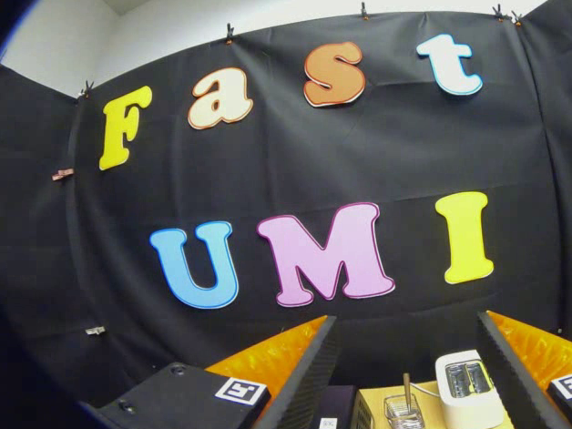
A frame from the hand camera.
closer one (the point at (x=234, y=14), the white pop-up toaster at (x=468, y=390)): The white pop-up toaster at (x=468, y=390).
the point at (x=208, y=20) z-depth: 114.3 centimetres.
distance from camera to the point at (x=551, y=206): 68.8 centimetres.
